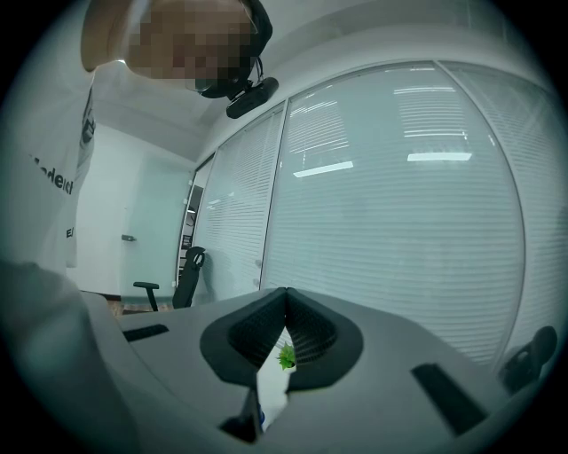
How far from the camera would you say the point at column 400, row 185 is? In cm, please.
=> 34.8 centimetres.
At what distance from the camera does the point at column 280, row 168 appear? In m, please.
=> I'd say 0.704 metres.
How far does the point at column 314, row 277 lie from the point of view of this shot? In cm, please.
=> The camera is 48.5 centimetres from the point at column 314, row 277.
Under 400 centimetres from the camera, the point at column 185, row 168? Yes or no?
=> yes
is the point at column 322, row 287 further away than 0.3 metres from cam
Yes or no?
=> yes
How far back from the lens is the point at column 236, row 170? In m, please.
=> That's 1.015 metres.
